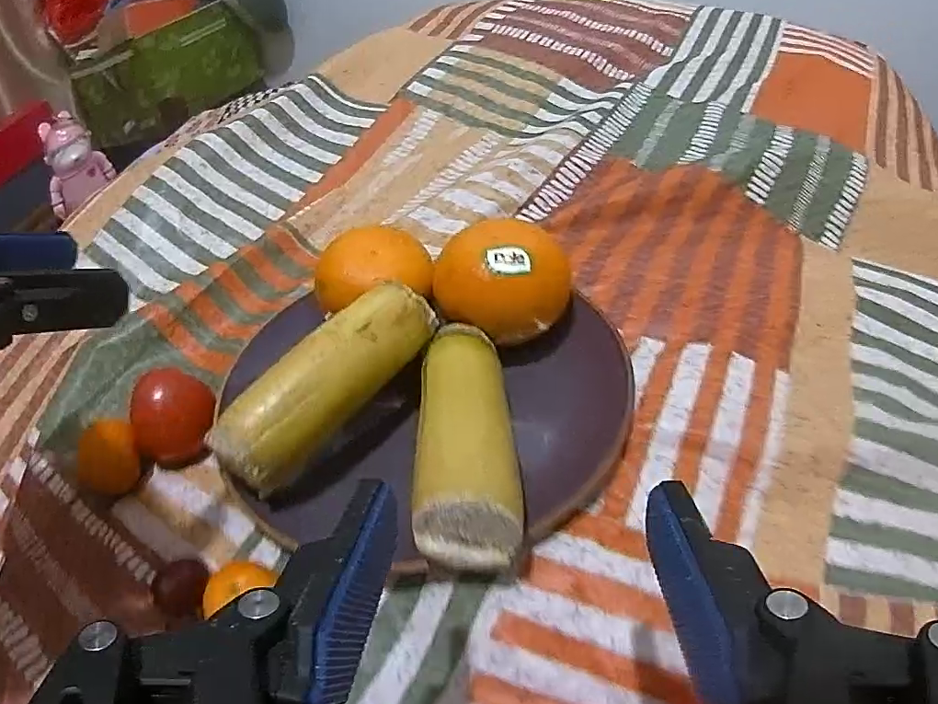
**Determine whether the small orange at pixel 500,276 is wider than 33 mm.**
yes

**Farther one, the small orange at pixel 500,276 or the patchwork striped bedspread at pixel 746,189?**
the patchwork striped bedspread

